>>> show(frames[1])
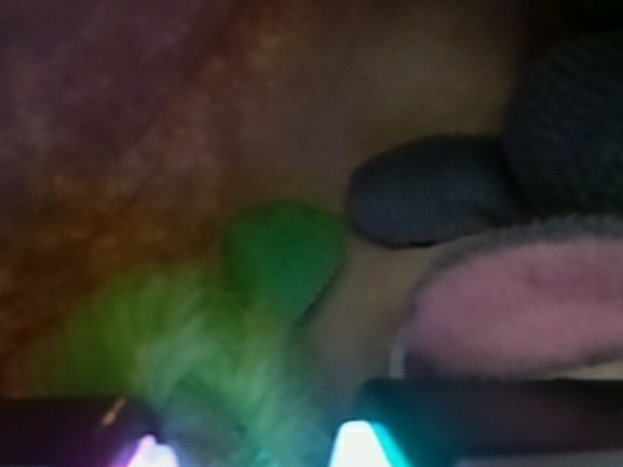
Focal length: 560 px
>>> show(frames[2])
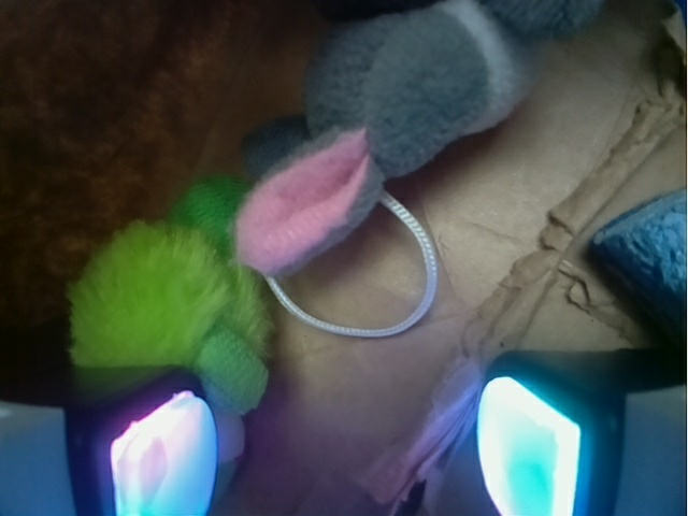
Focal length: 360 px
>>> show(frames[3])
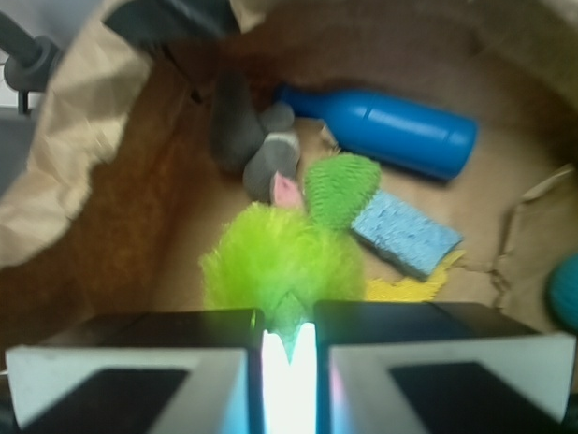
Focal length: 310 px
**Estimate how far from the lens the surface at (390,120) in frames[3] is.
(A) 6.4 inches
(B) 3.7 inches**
A

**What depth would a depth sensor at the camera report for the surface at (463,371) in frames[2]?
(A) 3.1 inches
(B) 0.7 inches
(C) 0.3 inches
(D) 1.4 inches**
A

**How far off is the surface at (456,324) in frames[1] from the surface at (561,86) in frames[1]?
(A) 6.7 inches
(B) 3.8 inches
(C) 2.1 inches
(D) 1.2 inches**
D

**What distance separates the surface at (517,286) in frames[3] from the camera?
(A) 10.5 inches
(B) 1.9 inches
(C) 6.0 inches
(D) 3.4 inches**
C

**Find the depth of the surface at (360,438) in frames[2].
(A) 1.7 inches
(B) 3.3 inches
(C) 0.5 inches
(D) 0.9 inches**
B

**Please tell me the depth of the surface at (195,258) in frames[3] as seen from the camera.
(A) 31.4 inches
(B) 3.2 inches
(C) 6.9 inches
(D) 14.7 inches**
C

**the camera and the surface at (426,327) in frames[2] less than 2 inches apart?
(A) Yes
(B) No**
B

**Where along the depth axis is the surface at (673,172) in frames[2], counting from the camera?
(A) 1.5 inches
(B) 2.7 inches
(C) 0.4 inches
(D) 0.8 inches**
B

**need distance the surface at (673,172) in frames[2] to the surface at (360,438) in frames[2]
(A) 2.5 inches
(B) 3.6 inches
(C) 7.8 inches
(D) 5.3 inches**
B

